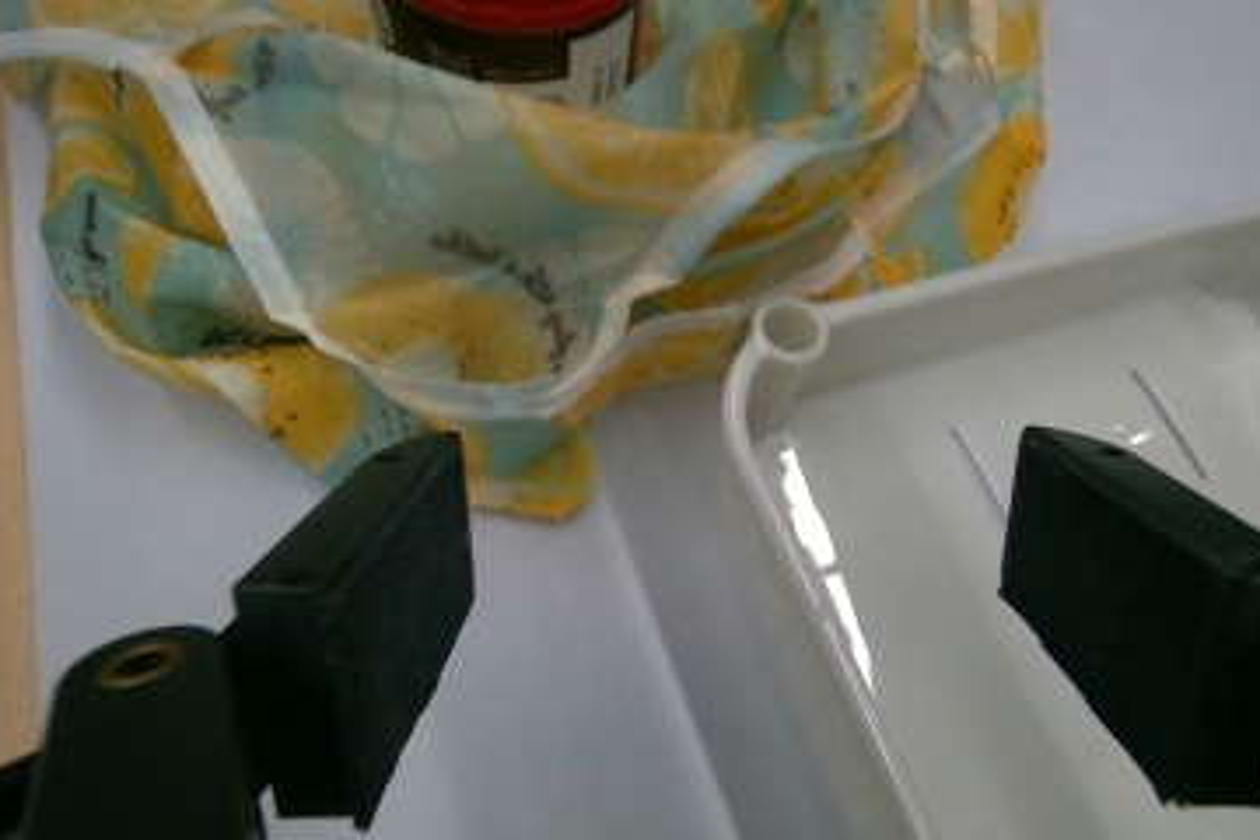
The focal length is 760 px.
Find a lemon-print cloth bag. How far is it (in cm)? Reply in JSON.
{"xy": [393, 253], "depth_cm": 14.3}
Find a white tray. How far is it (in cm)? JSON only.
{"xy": [1202, 341], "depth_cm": 22.8}
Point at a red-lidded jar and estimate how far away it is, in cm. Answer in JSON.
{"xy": [547, 47], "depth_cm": 16.2}
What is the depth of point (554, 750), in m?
0.154
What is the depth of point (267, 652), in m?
0.063
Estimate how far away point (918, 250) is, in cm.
20.4
